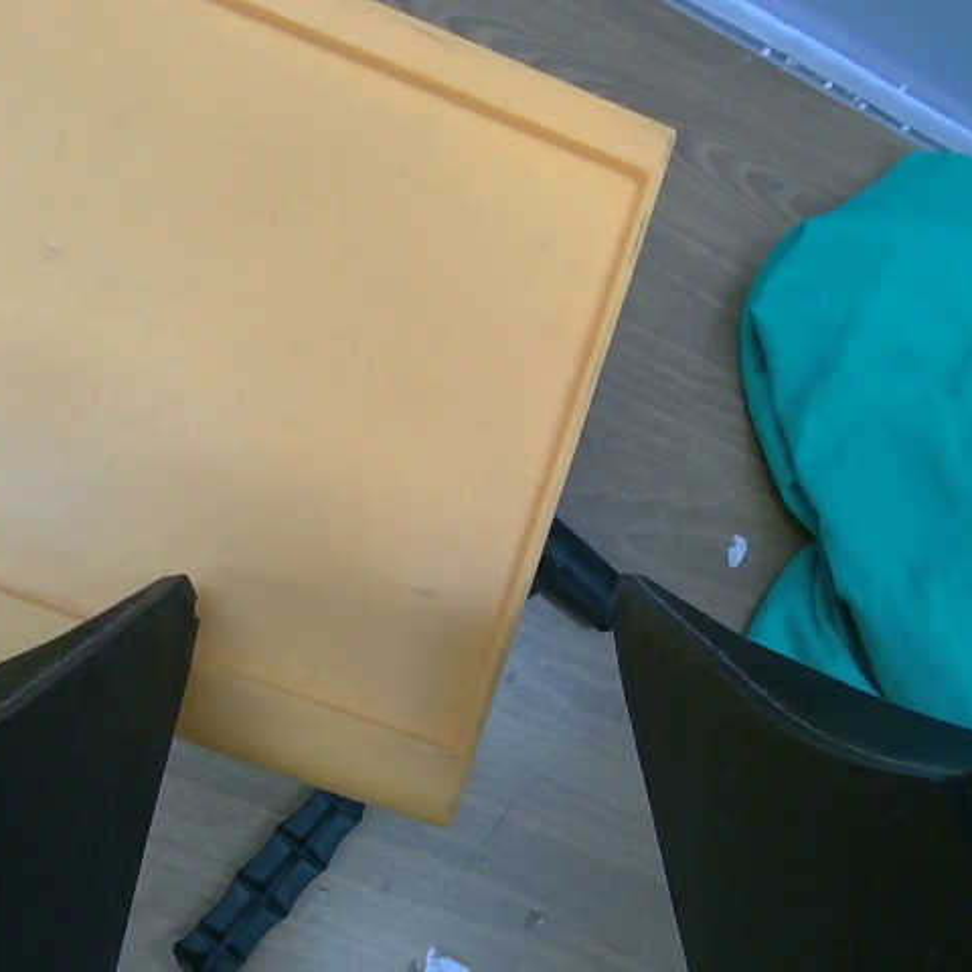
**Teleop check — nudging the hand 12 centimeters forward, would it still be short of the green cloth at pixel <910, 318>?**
Yes.

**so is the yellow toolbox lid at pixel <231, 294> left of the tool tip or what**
Yes.

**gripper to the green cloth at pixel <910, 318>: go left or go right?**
right

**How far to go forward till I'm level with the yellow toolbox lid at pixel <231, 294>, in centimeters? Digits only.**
5.6

